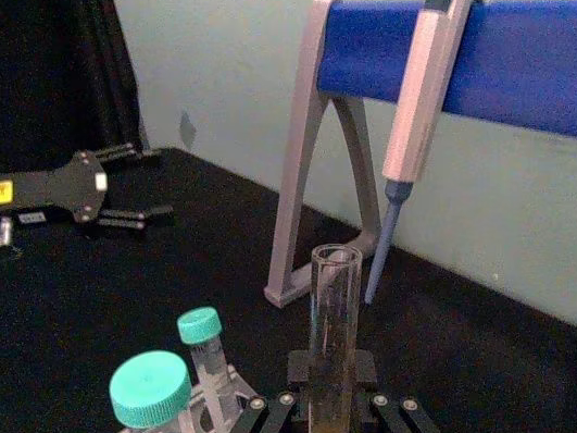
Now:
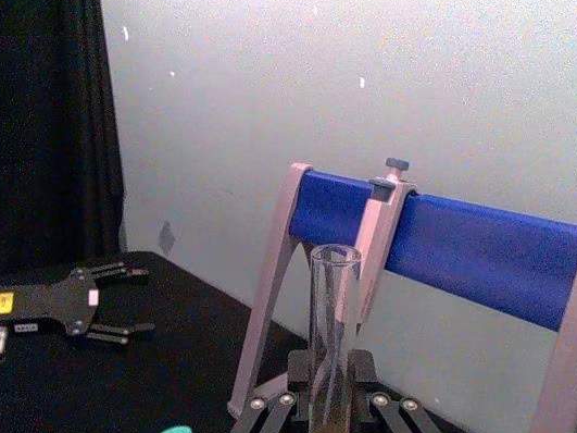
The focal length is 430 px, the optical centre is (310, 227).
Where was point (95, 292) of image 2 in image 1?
[102, 176]
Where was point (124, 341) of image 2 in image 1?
[140, 226]
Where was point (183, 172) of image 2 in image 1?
[193, 49]
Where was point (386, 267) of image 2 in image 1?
[444, 108]
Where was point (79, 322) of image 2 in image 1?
[88, 208]
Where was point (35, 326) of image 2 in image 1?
[41, 216]
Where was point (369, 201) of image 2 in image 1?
[421, 17]
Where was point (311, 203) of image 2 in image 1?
[341, 45]
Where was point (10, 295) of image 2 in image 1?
[8, 183]
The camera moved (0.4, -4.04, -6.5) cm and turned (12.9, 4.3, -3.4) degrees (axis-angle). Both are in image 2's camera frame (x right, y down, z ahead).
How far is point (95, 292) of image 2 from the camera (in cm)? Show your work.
In image 1: (102, 176)
Lens distortion: small
Corrected for the turn = (102, 176) rotated by (-12.9, -4.3, 3.4) degrees = (62, 259)
Disparity in x = 62 - 95 = -33 px
Pixels from centre = 62 - 310 = -248 px
Depth = (focal length × move right - pixels from centre × move ahead) / disparity = (430 × 0.4 - (-248) × (-6.5)) / (-33) = (172 - 1612) / (-33) = -1440 / (-33) = 43.6 cm
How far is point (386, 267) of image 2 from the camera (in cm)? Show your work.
In image 1: (444, 108)
Lens distortion: small
Corrected for the turn = (444, 108) rotated by (-12.9, -4.3, 3.4) degrees = (409, 216)
Disparity in y = 216 - 267 = -51 px
Pixels from centre = 216 - 227 = -11 px
Depth = (focal length × move down - pixels from centre × move ahead) / disparity = (430 × (-4.04) - (-11) × (-6.5)) / (-51) = (-1737.2 - 71.5) / (-51) = -1808.7 / (-51) = 35.5 cm
